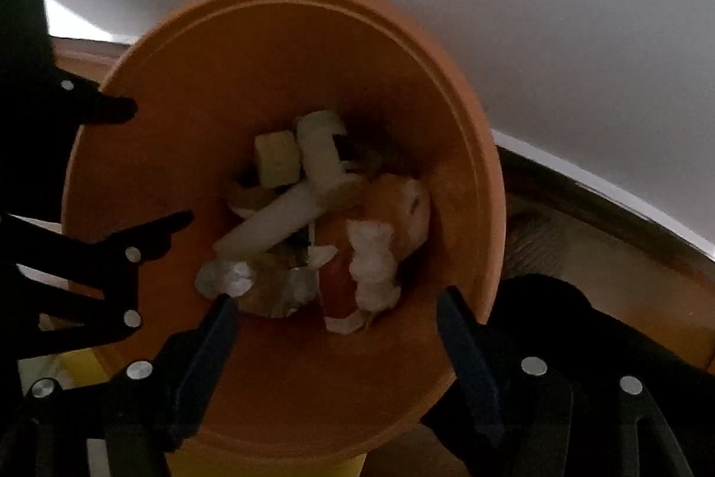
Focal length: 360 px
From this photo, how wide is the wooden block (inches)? 1.5 in.
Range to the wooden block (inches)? 11.7 in.
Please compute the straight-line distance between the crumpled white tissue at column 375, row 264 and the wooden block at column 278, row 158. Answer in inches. 4.6 in.
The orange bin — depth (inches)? 8.8 in.
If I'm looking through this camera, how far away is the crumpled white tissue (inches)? 11.1 in.
